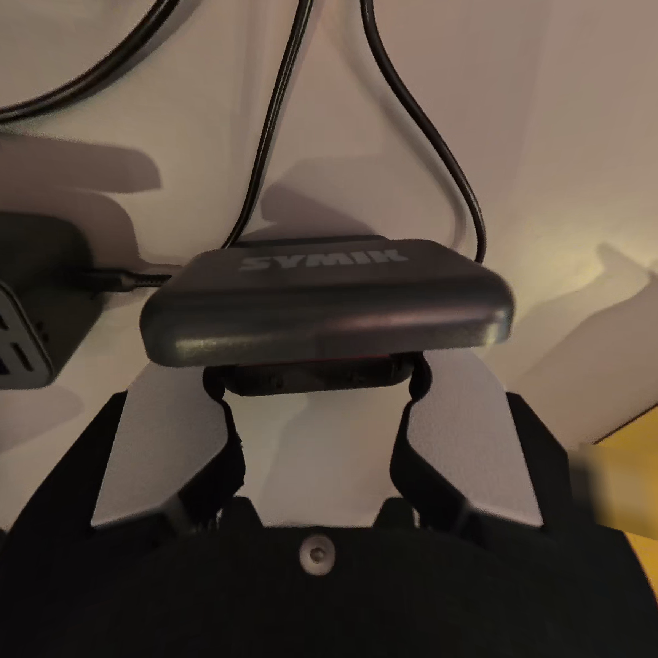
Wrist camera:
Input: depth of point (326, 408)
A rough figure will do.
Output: 21 centimetres.
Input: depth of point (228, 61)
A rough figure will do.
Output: 10 centimetres.
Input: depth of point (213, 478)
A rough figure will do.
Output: 7 centimetres.
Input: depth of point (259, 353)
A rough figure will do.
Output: 6 centimetres.
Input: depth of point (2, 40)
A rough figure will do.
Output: 9 centimetres.
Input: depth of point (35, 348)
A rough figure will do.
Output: 10 centimetres.
